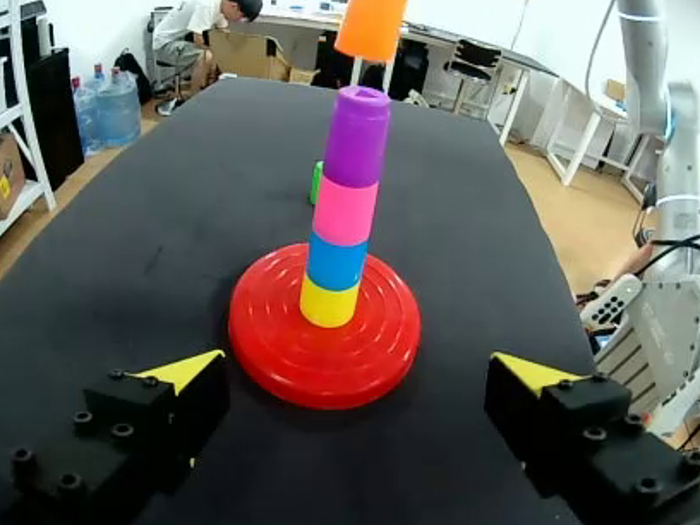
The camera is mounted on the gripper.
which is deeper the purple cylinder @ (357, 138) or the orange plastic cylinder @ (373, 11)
The purple cylinder.
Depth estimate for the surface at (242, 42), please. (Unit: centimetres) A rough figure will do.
About 154 centimetres.
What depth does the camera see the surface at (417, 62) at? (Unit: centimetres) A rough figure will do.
About 233 centimetres.
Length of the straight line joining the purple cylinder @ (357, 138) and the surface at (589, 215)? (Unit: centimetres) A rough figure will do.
About 246 centimetres.
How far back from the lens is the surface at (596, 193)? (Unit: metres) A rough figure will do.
About 2.37 metres.
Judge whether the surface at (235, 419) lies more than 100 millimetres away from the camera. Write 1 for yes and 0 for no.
1
